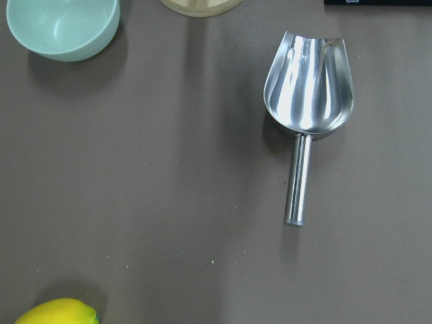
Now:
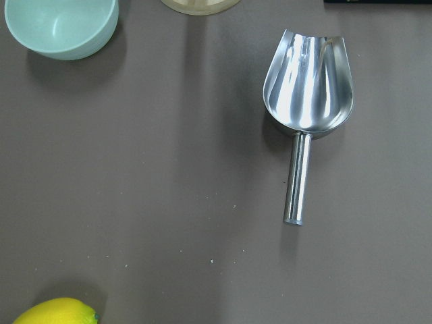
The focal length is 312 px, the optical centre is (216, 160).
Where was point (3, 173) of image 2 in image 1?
[4, 174]
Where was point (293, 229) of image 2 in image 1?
[293, 229]
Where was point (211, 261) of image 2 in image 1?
[212, 262]
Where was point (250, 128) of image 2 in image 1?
[251, 129]
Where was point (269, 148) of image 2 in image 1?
[270, 149]
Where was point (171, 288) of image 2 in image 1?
[172, 289]
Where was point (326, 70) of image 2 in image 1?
[326, 71]
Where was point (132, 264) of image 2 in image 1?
[133, 265]
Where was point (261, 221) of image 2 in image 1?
[262, 222]
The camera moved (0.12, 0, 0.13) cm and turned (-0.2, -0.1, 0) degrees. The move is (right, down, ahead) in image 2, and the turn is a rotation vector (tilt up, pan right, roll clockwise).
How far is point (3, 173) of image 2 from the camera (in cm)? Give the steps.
In image 1: (4, 174)
Lens distortion: small
Without the rotation = (4, 174) rotated by (0.2, 0.1, 0) degrees = (5, 173)
Disparity in x = 5 - 3 = 2 px, too small to triangulate
Depth by eye ≈ 38.6 cm
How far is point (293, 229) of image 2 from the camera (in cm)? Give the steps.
In image 1: (293, 229)
Lens distortion: small
Without the rotation = (293, 229) rotated by (0.2, 0.1, 0) degrees = (294, 228)
Disparity in x = 294 - 293 = 1 px, too small to triangulate
Depth by eye ≈ 35.1 cm
